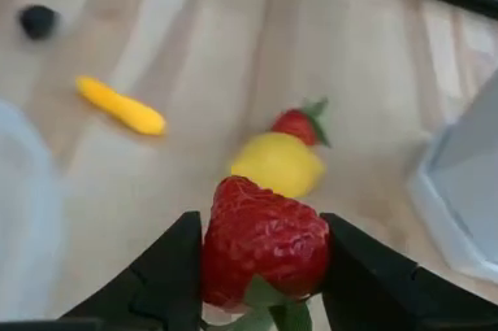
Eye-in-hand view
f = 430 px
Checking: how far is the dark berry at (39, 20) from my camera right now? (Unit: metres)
about 0.284m

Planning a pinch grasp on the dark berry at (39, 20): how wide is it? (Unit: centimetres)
about 2.5cm

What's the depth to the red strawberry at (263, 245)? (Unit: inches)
about 3.5in

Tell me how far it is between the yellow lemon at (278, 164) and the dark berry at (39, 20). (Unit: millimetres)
about 188mm

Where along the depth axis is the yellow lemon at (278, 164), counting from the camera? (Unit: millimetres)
about 242mm

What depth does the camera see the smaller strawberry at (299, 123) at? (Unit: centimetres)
about 26.9cm

